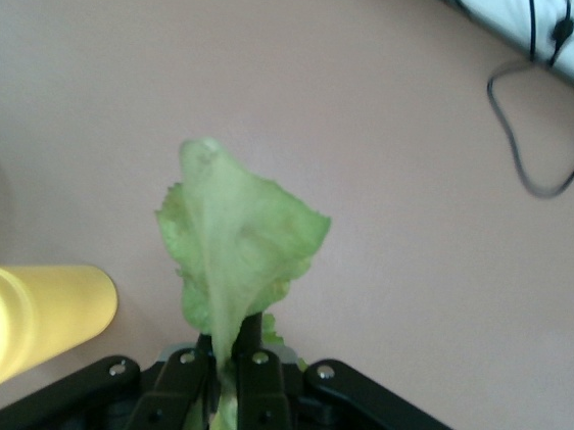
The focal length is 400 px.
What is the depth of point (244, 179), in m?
0.16
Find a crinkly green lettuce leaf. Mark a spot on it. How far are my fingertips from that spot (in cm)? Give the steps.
Where the fingertips would meet: at (237, 330), depth ≈ 16.4 cm
Crinkly green lettuce leaf: at (241, 236), depth ≈ 14.1 cm
Forward = object depth - fingertip depth = 14.1 - 16.4 = -2.3 cm
Right of the fingertips ≈ 0.3 cm
Down from the fingertips ≈ -4.2 cm
Distance = sqrt(forward^2 + right^2 + down^2) = sqrt((-2.3)^2 + 0.3^2 + (-4.2)^2) = 4.8 cm
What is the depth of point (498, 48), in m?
0.41
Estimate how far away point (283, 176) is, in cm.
37.3
